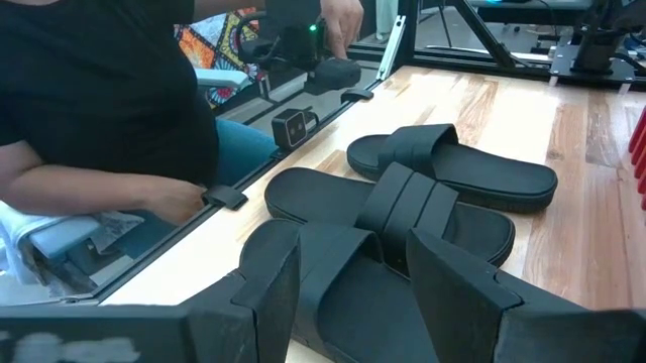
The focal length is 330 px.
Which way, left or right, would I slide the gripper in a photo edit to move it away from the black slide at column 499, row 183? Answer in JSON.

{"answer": "left"}

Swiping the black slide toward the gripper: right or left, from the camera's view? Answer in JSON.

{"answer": "left"}

